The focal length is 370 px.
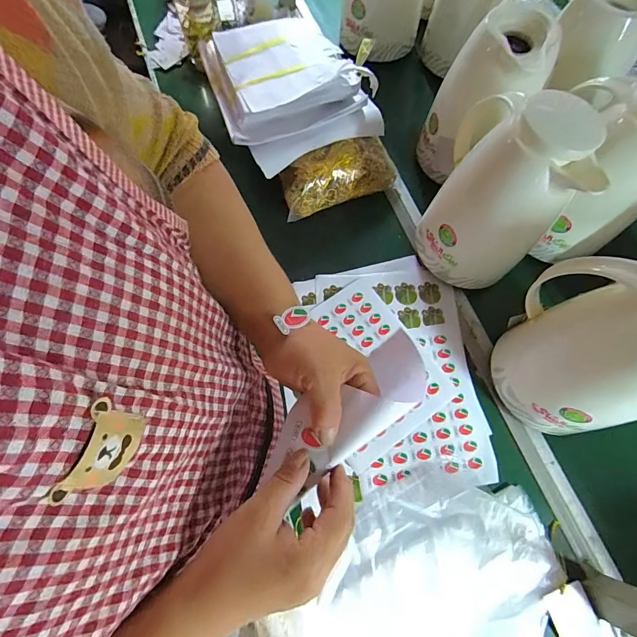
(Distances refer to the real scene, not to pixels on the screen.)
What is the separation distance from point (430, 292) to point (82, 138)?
0.510 metres

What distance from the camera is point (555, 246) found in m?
0.581

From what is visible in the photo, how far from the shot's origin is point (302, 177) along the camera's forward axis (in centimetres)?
59.0

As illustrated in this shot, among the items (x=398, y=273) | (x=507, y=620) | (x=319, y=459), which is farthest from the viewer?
(x=398, y=273)

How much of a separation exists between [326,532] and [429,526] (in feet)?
0.979

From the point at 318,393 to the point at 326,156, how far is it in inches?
17.89

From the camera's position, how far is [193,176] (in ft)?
1.020

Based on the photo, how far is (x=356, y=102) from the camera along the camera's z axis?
1.945 feet

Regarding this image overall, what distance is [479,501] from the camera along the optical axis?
0.488 metres

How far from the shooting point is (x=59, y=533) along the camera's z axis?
0.169 m

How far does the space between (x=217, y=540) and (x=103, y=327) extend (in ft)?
0.514

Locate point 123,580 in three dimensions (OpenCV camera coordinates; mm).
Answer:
(-109, 146, 207)

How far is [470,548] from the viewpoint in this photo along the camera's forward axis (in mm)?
476

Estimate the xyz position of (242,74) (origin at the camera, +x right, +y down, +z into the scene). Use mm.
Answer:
(-123, -397, 606)

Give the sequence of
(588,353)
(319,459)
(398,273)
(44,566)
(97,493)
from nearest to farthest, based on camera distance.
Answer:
1. (44,566)
2. (97,493)
3. (319,459)
4. (588,353)
5. (398,273)

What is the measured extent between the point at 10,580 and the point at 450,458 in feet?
1.566

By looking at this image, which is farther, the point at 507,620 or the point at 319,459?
the point at 507,620

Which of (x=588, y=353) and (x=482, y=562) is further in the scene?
(x=482, y=562)

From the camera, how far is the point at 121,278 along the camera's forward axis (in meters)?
0.195

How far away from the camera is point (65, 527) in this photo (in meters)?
0.172

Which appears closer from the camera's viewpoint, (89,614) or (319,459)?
(89,614)

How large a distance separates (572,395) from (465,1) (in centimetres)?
71.1

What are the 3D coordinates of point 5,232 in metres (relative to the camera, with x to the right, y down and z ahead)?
(-0.127, -0.035, 0.151)
